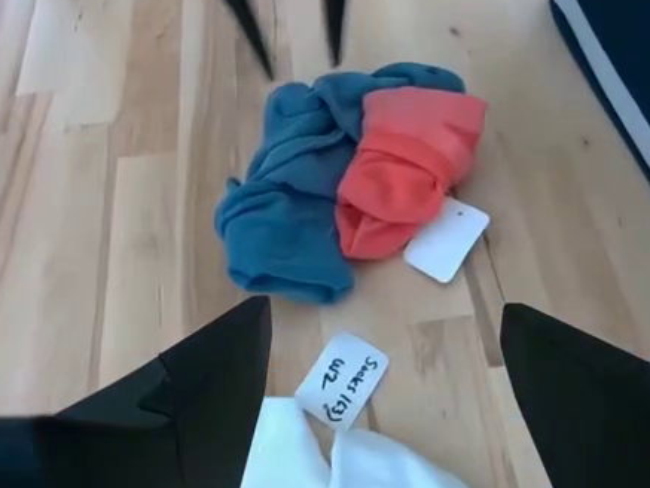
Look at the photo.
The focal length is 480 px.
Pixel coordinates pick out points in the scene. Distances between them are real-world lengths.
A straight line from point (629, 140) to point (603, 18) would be 8.2 centimetres long.
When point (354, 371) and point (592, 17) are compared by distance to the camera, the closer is point (354, 371).
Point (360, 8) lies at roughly 39.3 centimetres from the camera.
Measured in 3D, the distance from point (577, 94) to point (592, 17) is 5.1 centimetres.
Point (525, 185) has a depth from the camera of 31.0 centimetres.
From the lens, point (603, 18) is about 30.3 centimetres away.
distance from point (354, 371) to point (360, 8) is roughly 29.3 centimetres
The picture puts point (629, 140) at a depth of 31.1 centimetres.
